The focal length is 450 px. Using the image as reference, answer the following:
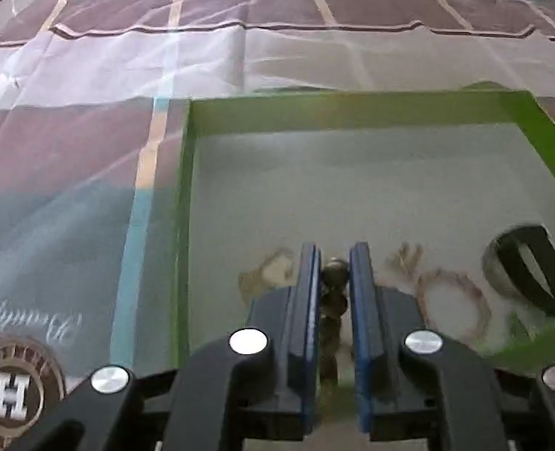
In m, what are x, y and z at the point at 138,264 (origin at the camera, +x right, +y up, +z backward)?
(-0.096, -0.029, -0.300)

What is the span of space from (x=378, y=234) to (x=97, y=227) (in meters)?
0.206

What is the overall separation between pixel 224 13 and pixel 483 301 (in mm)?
472

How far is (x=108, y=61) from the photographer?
0.462 meters

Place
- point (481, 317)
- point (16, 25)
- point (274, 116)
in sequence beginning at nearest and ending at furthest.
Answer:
point (481, 317) < point (274, 116) < point (16, 25)

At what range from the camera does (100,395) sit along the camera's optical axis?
0.245 feet

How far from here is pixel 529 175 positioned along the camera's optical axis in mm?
332

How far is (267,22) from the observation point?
52.4cm

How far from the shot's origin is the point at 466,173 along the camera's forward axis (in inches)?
13.96

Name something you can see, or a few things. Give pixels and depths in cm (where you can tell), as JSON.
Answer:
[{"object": "green-rimmed tray", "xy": [361, 106], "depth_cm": 31.7}, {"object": "cloth", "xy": [13, 390], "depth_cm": 23.5}, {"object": "brown bead bracelet", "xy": [333, 299]}, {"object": "pink bead bracelet", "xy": [452, 299]}, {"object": "black band", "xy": [529, 270]}]

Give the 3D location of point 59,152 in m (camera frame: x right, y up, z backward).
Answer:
(-0.198, 0.057, -0.368)

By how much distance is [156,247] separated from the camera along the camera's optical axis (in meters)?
0.311

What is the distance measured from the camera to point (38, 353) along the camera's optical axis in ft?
0.831

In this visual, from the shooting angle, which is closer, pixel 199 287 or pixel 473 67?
pixel 199 287

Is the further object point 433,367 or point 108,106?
point 108,106

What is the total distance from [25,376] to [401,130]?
0.326 metres

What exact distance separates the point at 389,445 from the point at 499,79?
0.427 meters

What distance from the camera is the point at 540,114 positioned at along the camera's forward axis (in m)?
0.307
